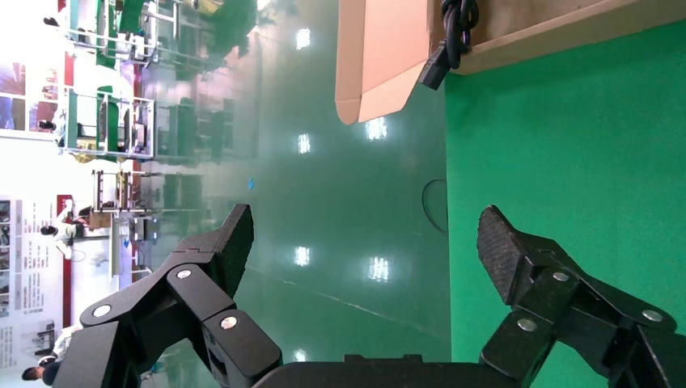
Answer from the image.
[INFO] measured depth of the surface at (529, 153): 302 millimeters
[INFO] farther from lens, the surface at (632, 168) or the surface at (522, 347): the surface at (632, 168)
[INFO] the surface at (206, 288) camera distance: 99 millimeters
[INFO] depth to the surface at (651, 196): 236 millimeters
